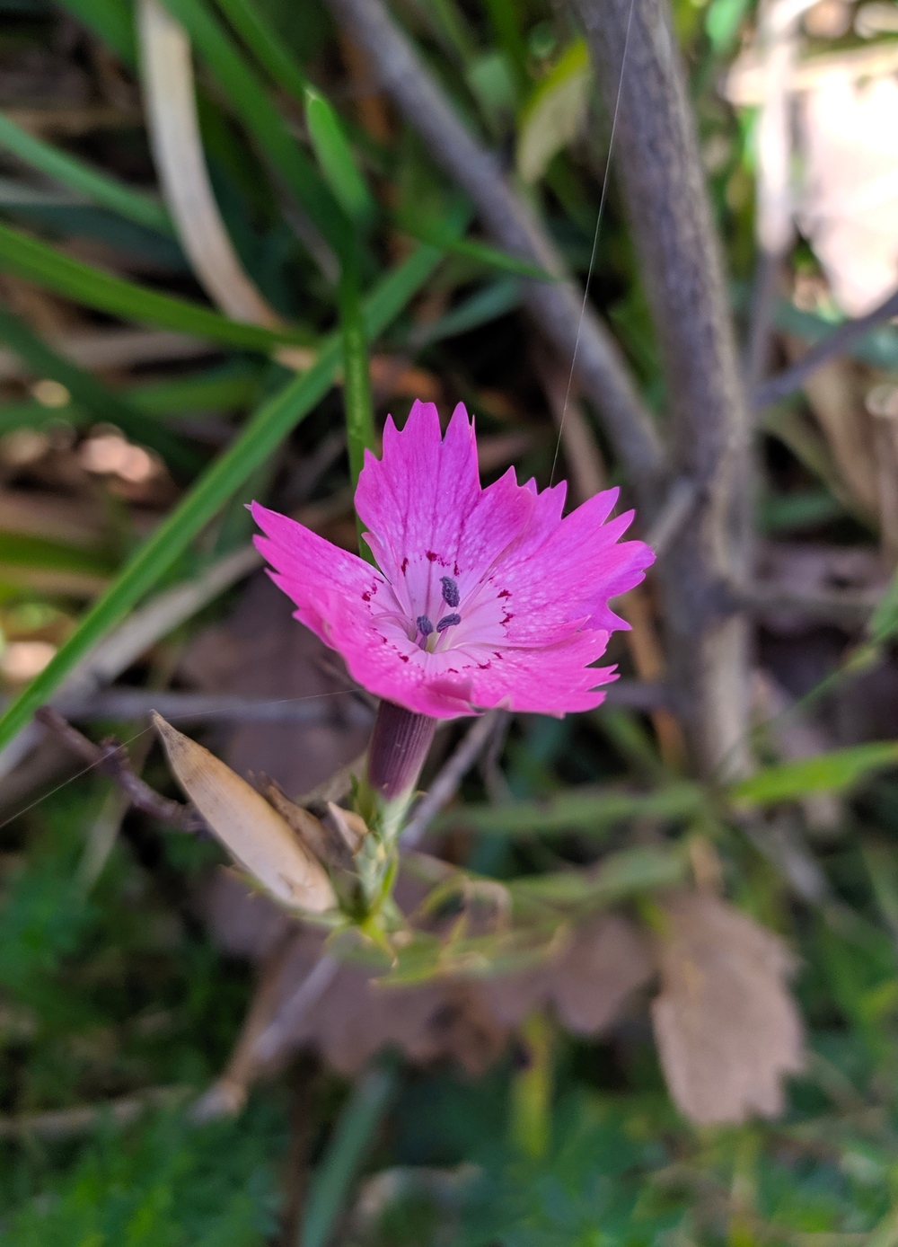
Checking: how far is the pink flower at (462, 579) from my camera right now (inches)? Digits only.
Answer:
3.3
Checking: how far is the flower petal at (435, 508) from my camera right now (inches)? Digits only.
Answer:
3.2
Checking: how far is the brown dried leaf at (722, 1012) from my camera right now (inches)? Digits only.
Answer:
5.8
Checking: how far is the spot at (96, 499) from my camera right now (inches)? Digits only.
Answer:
6.5
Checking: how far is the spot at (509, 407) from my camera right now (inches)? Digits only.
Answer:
6.4
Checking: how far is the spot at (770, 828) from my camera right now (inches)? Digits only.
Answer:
6.7
